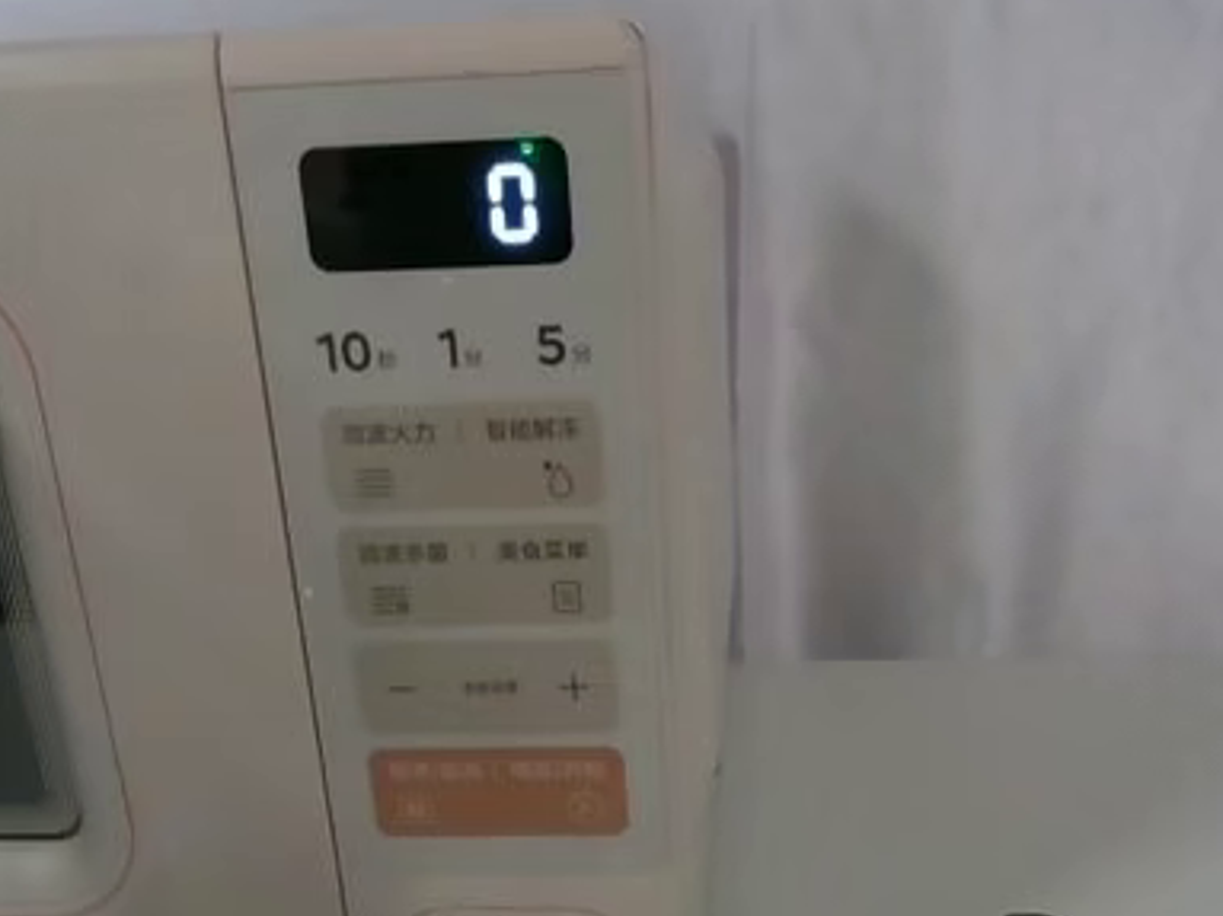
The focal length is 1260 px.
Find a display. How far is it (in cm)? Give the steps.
Pixel: (470, 199)
Edges: (305, 211), (570, 199)
Apparent span = √((570 − 305)² + (211 − 199)²) = 265 px
Actual span ≈ 5.2 cm
Depth = focal length × actual span / apparent span = 1260 × 5.2 / 265 = 24.7 cm
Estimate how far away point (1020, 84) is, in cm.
55.1
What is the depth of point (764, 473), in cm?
61.8
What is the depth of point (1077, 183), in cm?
56.4
